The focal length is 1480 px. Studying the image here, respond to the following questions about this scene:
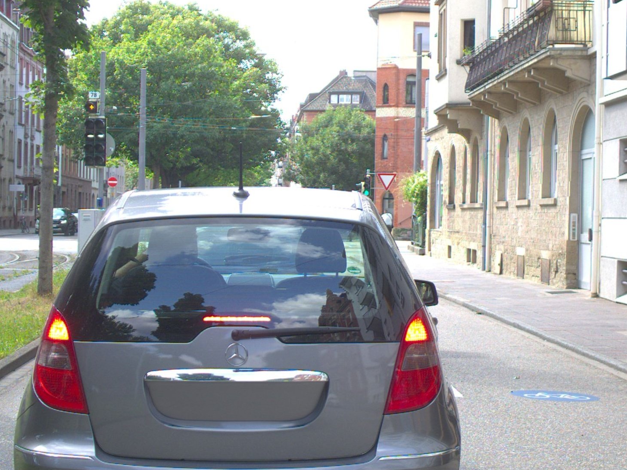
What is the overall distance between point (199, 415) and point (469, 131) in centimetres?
3855

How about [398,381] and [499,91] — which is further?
[499,91]

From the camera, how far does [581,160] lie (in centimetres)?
2960

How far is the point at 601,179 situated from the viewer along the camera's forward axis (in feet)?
94.2

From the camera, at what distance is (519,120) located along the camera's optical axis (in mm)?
37092

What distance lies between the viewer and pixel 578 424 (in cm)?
1089

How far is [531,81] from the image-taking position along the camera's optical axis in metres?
32.6

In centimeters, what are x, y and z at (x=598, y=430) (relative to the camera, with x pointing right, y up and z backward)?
(206, -140, -1070)

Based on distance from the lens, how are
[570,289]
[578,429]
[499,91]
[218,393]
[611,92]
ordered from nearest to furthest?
[218,393]
[578,429]
[611,92]
[570,289]
[499,91]

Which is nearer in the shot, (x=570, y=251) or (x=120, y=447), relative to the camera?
(x=120, y=447)

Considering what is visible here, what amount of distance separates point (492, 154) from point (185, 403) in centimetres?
3814

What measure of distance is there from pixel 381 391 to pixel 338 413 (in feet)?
0.60

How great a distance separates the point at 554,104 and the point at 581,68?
16.0 ft

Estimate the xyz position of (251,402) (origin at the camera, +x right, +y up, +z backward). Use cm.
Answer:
(-23, -62, -548)

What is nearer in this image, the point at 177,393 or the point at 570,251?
the point at 177,393

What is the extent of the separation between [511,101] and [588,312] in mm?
13218

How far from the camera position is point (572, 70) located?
29.6m

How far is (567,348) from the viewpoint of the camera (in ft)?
57.5

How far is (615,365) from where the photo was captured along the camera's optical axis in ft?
51.7

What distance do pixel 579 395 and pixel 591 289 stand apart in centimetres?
1645

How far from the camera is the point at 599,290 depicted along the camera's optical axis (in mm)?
28595

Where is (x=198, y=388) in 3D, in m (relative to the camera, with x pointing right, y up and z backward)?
(-0.43, -0.56, -5.46)

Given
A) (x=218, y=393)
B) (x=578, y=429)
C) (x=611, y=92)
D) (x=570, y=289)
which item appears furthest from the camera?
(x=570, y=289)
